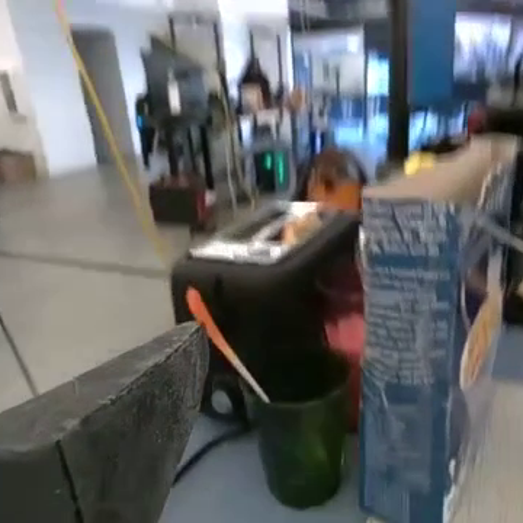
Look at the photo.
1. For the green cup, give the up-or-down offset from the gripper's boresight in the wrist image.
0.178 m down
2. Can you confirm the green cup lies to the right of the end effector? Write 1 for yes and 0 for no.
0
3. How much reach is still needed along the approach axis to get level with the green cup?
0.184 m
